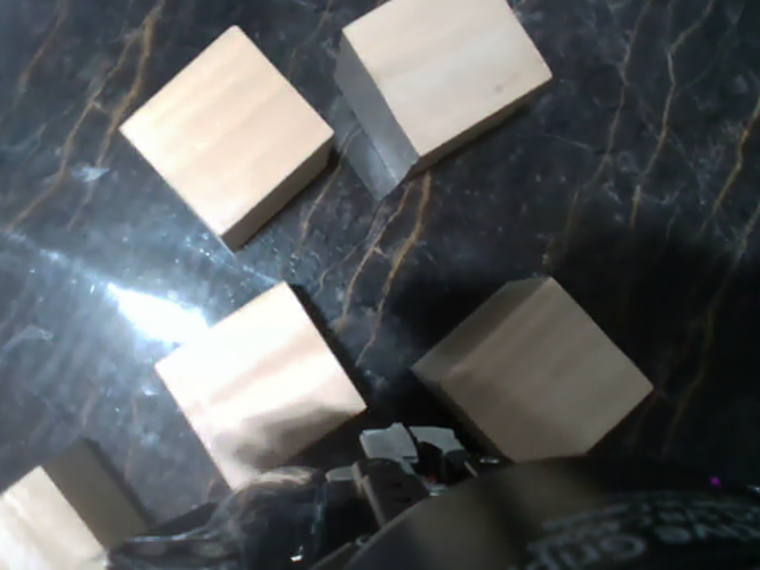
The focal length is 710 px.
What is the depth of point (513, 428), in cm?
27.3
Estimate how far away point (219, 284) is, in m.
0.331
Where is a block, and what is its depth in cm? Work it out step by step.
Location: (230, 133)
Edges: (175, 190), (290, 86)
Span in the image = sqrt((290 - 175)^2 + (190 - 86)^2) = 155 px
Physical span: about 6.0 cm
Depth = focal length * physical span / span in the image = 710 * 6.0 / 155 = 27.5 cm
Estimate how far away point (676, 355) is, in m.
0.334
